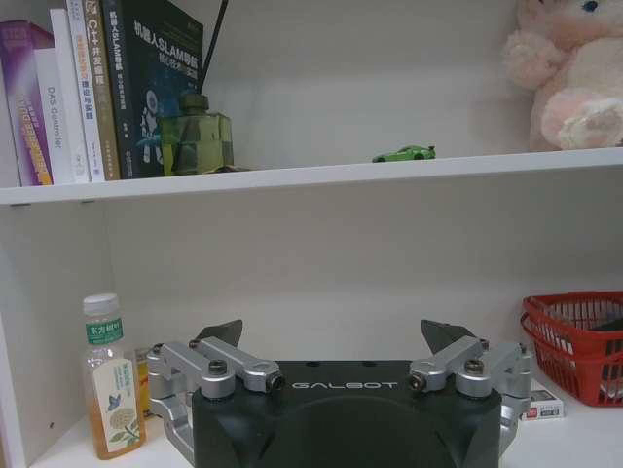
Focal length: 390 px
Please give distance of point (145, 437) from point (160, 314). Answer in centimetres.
About 22.7 centimetres apart.
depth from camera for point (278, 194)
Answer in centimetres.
It's roughly 66.1 centimetres from the lens.
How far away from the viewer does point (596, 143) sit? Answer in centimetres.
Roughly 43.8 centimetres.
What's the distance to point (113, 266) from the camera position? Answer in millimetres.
686 millimetres from the camera.
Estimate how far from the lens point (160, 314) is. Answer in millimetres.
I'd say 695 millimetres.
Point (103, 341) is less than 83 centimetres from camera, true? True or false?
true
